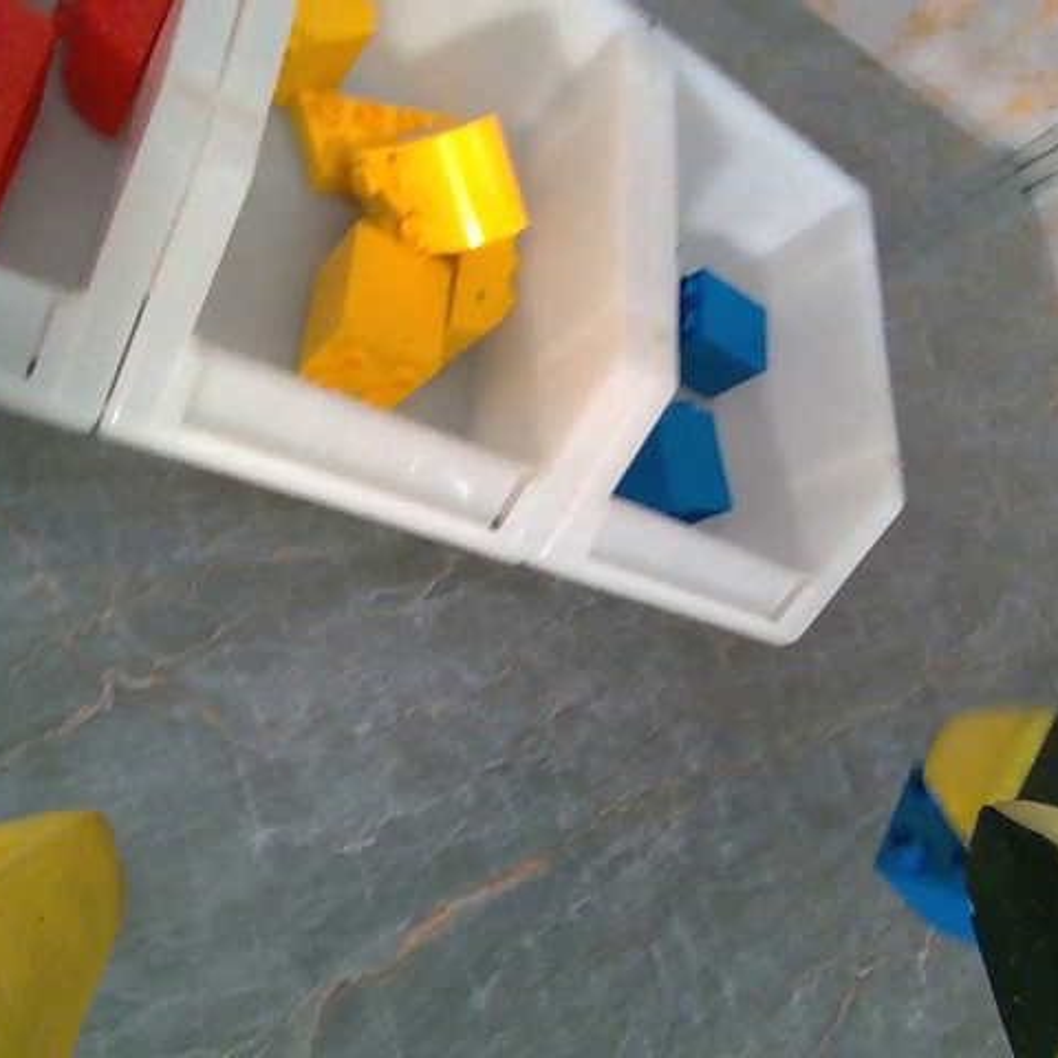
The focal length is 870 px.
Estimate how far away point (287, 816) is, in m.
0.224
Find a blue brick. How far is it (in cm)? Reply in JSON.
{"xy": [922, 858], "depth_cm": 21.0}
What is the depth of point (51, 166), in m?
0.232
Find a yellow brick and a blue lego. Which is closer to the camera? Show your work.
Yellow brick: at (373, 340), depth ≈ 24.0 cm
Blue lego: at (721, 320), depth ≈ 34.1 cm
Comparison: 24.0 < 34.1
Closer to the camera: yellow brick
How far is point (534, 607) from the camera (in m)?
0.291
